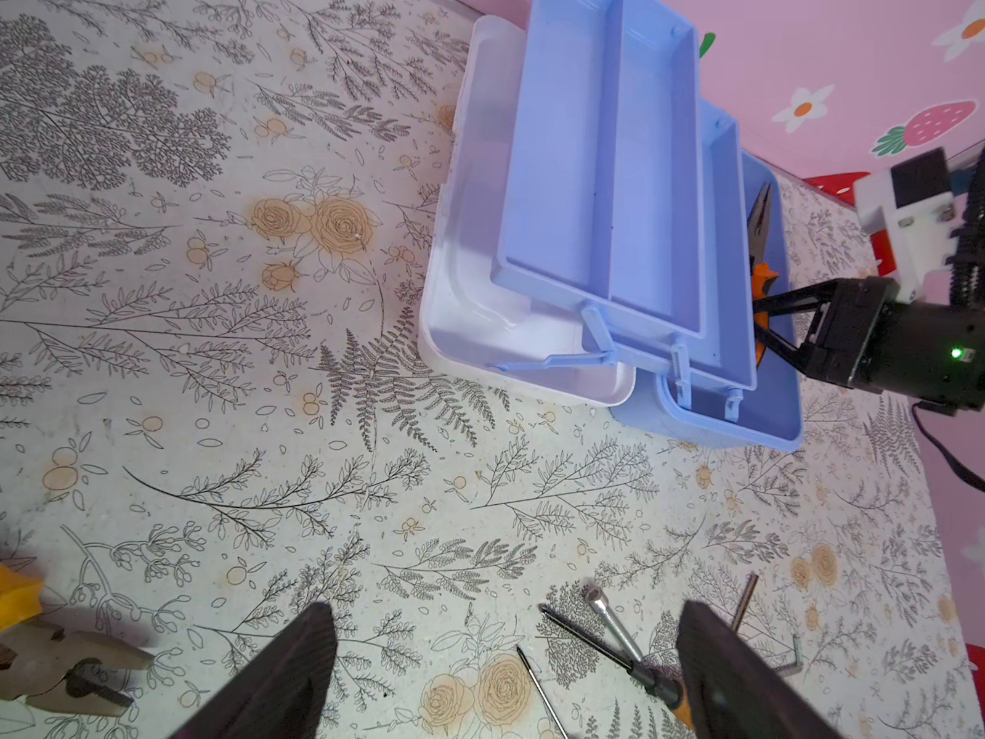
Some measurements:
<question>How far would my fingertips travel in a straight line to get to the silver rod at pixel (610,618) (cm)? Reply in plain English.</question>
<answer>The silver rod at pixel (610,618) lies roughly 24.7 centimeters from the fingertips.</answer>
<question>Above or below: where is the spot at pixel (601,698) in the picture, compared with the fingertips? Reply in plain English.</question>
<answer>In the picture, the spot at pixel (601,698) is below the fingertips.</answer>
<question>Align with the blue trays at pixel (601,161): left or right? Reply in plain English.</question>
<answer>To line up with the blue trays at pixel (601,161), the gripper must shift right.</answer>
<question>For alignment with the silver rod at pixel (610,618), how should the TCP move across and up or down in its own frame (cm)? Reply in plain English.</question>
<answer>To line the gripper up with the silver rod at pixel (610,618) in its own frame, it should move 7.7 centimeters to the right and 19.1 centimeters down.</answer>
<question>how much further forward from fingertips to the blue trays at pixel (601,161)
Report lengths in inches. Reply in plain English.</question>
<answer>To be level with the blue trays at pixel (601,161), the gripper must still advance 8.3 inches.</answer>
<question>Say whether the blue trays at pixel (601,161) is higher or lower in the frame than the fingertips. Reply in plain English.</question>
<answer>In the frame, the blue trays at pixel (601,161) appears higher than the fingertips.</answer>
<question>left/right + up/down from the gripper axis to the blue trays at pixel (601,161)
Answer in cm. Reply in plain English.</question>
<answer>To center the blue trays at pixel (601,161) on the tool axis, the gripper moves 5.7 centimeters to the right and 9.0 centimeters up.</answer>
